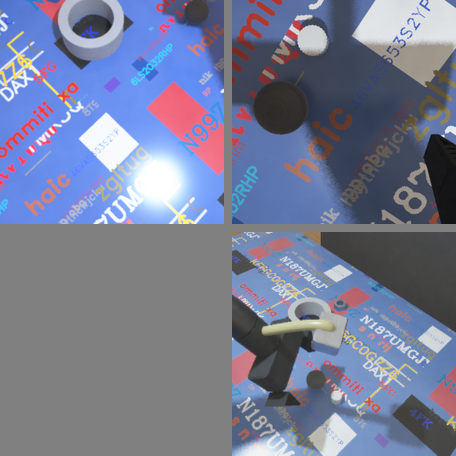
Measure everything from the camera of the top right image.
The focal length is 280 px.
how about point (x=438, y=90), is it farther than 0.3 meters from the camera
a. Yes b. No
b.
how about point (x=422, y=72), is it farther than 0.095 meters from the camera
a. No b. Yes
b.
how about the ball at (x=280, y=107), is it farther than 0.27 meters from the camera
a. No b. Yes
a.
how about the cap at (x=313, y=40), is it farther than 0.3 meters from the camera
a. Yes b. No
b.
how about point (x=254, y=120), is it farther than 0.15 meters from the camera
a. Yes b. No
a.
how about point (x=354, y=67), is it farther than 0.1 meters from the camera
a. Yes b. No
a.
